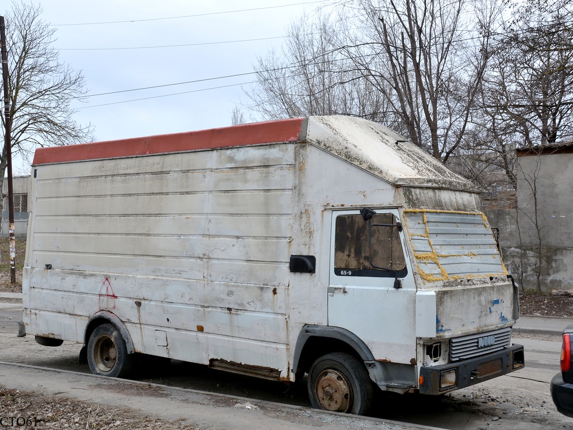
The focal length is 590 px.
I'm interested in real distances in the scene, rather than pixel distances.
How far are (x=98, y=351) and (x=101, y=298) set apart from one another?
0.82 m

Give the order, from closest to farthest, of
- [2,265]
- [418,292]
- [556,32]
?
[418,292] < [556,32] < [2,265]

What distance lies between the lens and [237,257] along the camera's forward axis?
6.37 m

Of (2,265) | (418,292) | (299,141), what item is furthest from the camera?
(2,265)

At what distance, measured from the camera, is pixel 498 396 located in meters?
6.75

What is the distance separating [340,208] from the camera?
5774 mm

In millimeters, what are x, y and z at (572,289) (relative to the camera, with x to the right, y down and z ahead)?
(7056, 1846, 14428)

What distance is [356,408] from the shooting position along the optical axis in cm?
550

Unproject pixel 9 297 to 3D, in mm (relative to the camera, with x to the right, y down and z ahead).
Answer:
(-8986, 2673, 19109)

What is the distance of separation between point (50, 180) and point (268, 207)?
153 inches

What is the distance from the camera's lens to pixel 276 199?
6.18 metres

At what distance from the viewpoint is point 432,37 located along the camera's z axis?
17423 mm

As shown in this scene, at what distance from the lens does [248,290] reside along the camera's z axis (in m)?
6.26

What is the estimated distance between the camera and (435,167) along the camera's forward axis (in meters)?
6.48

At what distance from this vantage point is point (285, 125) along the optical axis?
20.4ft

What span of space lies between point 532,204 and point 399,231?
1113cm

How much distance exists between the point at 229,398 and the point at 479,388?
3087 mm

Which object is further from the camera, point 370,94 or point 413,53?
point 370,94

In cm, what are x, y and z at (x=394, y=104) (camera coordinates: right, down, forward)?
(351, -359, 1898)

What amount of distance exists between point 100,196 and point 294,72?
1544 cm

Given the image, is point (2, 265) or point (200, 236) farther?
point (2, 265)

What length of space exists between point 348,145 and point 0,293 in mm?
18104
